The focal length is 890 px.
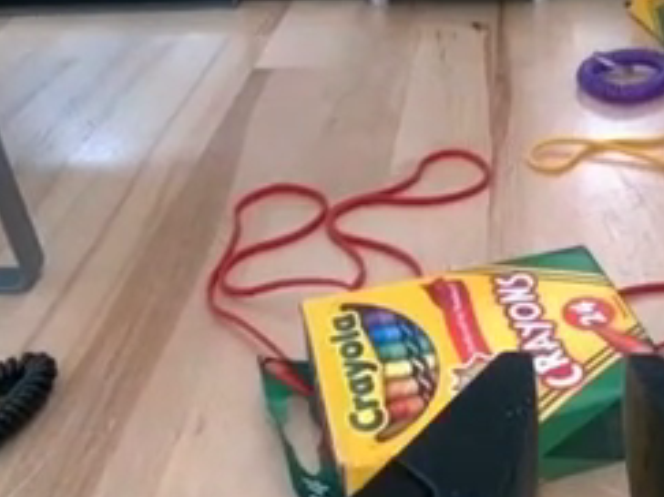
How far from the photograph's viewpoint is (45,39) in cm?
59.7

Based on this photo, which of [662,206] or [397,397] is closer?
[397,397]

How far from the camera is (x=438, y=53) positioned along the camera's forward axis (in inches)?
20.07

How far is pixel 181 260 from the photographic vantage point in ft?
1.21

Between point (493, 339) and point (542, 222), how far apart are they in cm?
11.1

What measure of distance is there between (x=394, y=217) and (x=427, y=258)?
1.35 inches

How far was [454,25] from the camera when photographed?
54.3 centimetres

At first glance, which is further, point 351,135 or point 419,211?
point 351,135

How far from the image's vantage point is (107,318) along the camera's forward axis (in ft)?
1.13

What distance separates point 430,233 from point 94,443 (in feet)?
0.48

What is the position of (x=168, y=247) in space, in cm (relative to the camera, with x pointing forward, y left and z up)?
(37.7, 6.4, 0.1)

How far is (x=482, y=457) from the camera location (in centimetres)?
7.5

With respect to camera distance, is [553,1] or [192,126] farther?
[553,1]

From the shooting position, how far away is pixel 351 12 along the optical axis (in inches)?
22.82

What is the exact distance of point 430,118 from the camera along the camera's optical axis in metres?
0.45

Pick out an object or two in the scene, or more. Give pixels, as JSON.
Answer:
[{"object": "crayon box", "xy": [454, 372]}]

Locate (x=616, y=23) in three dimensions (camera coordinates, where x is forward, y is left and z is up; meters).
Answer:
(0.520, -0.173, 0.138)

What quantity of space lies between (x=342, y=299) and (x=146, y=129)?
0.22 meters
